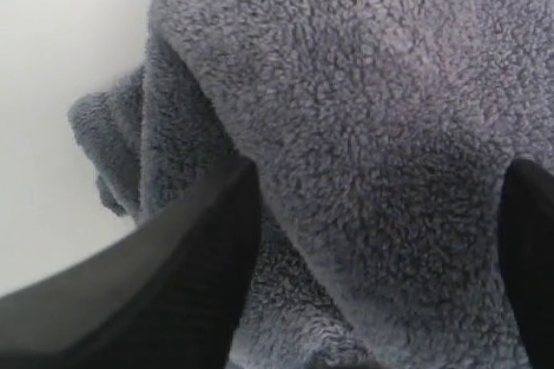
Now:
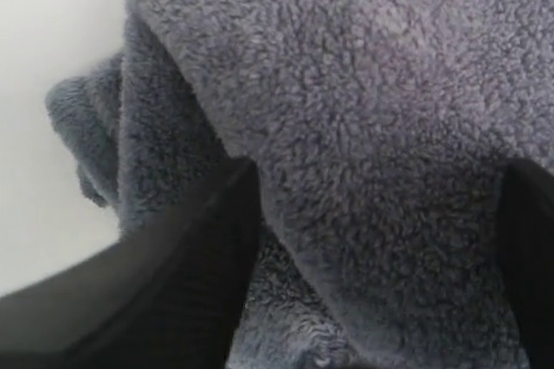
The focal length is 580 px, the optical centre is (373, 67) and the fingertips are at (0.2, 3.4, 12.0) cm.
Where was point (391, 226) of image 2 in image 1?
[398, 230]
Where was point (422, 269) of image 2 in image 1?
[426, 269]
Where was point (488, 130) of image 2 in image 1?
[487, 141]
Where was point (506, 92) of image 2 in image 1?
[504, 106]
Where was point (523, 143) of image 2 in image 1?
[520, 153]
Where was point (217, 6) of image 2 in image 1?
[236, 26]
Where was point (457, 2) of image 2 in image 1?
[458, 23]
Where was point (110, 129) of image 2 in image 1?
[130, 141]
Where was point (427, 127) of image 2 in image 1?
[431, 138]
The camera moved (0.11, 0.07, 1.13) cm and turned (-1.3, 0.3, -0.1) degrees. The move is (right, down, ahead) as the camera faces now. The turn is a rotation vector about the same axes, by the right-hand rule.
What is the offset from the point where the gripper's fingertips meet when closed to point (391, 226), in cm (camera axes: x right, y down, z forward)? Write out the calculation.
Match in image 1: (398, 230)
Lens distortion: small
With the camera's turn undone = (398, 230) rotated by (1.3, -0.3, 0.1) degrees = (395, 216)
Disparity in y = 216 − 226 = -10 px
Pixels from centre = 216 − 67 = 149 px
Depth = (focal length × move down − pixels from centre × move ahead) / disparity = (580 × 0.07 − 149 × 1.13) / (-10) = (40.6 − 168.37) / (-10) = -127.77 / (-10) = 12.8 cm
Right of the camera = (x − centre x) × depth / focal length = (391 − 373) × 12.8 / 580 = 0.4 cm
Down from the camera = (y − centre y) × depth / focal length = (226 − 67) × 12.8 / 580 = 3.5 cm
Offset = (right, down, depth) − fingertips = (0.4, 3.5, 12.8) − (0.2, 3.4, 12.0) = (0.2, 0.1, 0.8) cm
Is that point where the fingertips would close? maybe
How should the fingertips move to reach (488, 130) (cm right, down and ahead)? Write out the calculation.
Match in image 1: (487, 141)
Lens distortion: small
With the camera's turn undone = (487, 141) rotated by (1.3, -0.3, 0.1) degrees = (483, 128)
Disparity in x = 483 − 488 = -5 px, too small to triangulate
Depth ≈ 12.9 cm
Right of the camera = (x − centre x) × depth / focal length = (488 − 373) × 12.9 / 580 = 2.6 cm
Down from the camera = (y − centre y) × depth / focal length = (130 − 67) × 12.9 / 580 = 1.4 cm
Offset = (right, down, depth) − fingertips = (2.6, 1.4, 12.9) − (0.2, 3.4, 12.0) = (2.4, -2.0, 0.9) cm
Is that point where the fingertips would close? maybe
